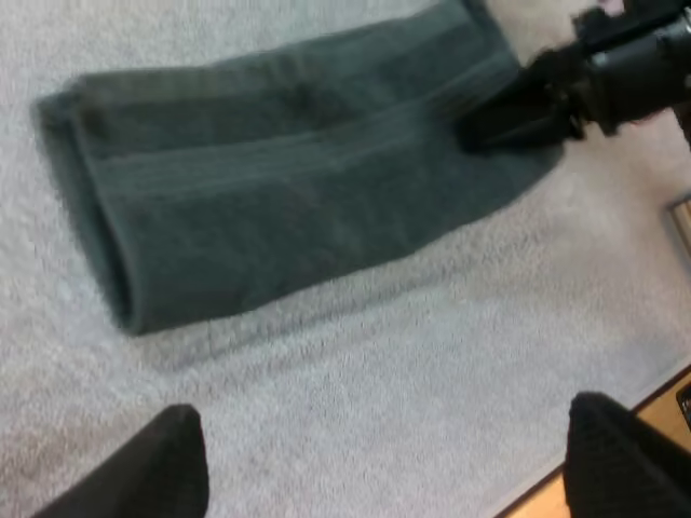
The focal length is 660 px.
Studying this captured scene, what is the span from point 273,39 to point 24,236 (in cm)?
19.9

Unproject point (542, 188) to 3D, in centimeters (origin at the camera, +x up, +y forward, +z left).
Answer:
(6.4, 51.0, -14.1)

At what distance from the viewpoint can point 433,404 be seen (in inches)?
16.07

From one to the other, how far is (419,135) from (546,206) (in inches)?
5.05

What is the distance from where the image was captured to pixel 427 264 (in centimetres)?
43.4

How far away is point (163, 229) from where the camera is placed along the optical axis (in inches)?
13.35

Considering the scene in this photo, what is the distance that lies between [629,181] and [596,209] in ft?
0.191

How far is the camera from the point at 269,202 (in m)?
0.375

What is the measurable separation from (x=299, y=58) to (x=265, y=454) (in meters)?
0.243

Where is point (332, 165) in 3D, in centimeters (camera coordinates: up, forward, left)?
(6.5, 40.4, 1.7)

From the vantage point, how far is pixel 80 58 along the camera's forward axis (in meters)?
0.356

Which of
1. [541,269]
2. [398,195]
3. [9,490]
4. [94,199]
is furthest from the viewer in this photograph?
[541,269]

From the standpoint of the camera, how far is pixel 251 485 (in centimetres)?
33.9

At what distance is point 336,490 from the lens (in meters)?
0.362

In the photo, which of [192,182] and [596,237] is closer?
[192,182]

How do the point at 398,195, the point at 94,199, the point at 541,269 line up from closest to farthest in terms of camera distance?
the point at 94,199
the point at 398,195
the point at 541,269

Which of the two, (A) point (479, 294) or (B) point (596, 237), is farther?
(B) point (596, 237)

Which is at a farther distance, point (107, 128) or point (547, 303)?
point (547, 303)

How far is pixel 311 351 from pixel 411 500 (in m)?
0.105

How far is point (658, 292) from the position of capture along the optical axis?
547 millimetres

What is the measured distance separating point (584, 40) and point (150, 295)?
0.268m

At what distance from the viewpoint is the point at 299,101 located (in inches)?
16.10

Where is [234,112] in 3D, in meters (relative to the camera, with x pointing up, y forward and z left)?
(0.093, 0.387, 0.074)
